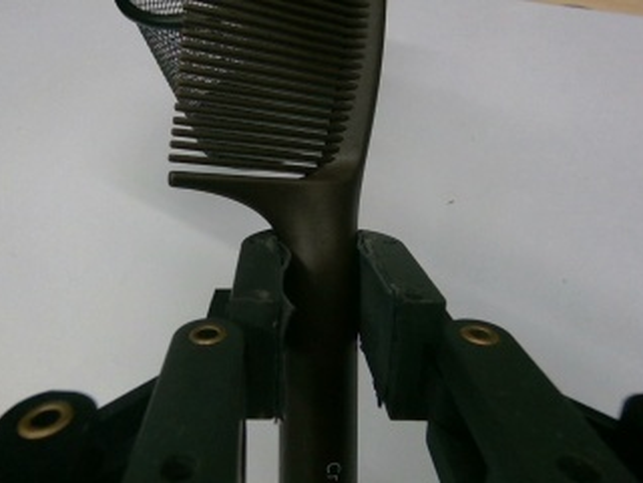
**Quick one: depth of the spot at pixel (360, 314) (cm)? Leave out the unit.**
8.5

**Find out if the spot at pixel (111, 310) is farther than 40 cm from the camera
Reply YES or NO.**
NO

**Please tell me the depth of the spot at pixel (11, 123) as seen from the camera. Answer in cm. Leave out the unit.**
29.9

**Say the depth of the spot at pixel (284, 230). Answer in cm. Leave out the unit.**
8.2

